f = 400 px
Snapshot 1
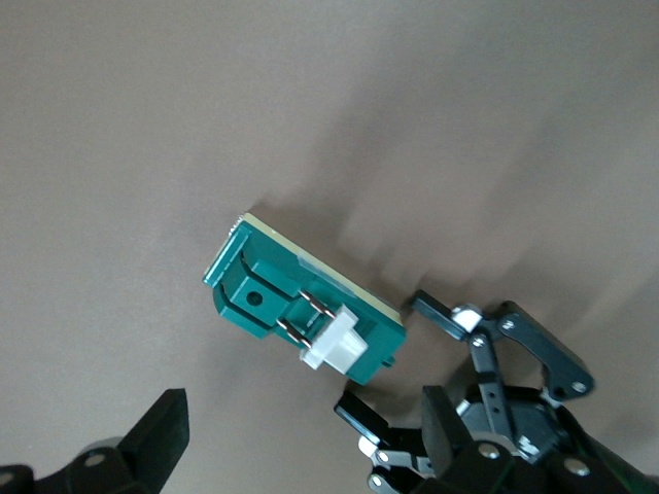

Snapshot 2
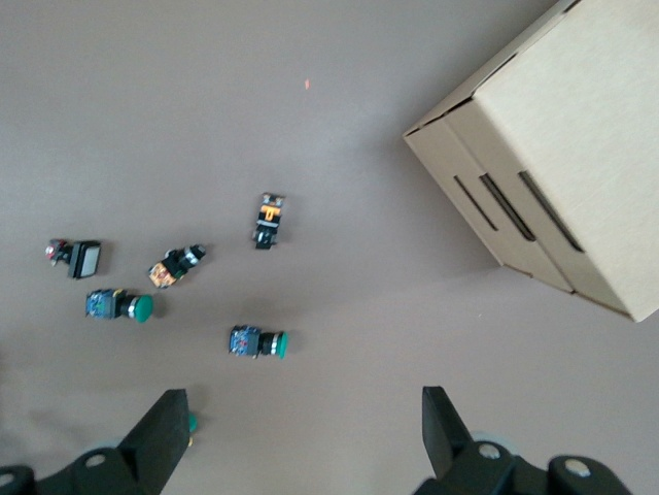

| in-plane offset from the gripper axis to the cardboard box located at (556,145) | 18.9 cm to the right, 12.4 cm up |
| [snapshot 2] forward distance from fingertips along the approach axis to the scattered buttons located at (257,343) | 38.9 cm |
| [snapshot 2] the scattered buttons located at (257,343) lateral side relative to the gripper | Left |
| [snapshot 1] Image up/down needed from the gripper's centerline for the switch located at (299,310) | Up |
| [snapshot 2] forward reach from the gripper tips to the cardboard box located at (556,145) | 16.1 cm |
